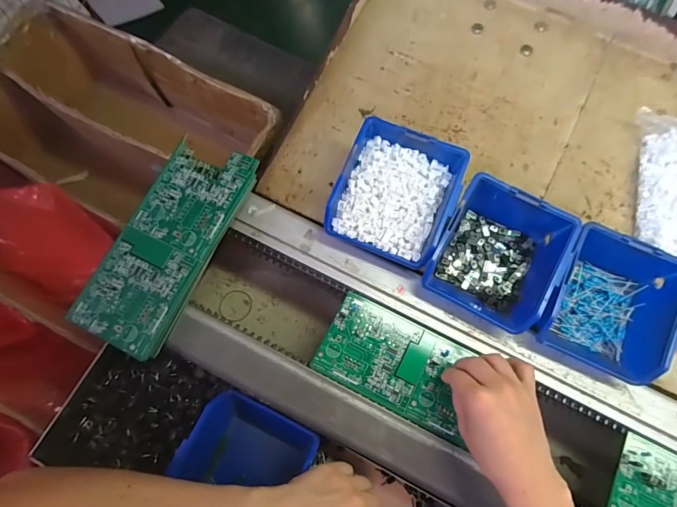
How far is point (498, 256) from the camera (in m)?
0.37
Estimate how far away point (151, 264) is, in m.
0.39
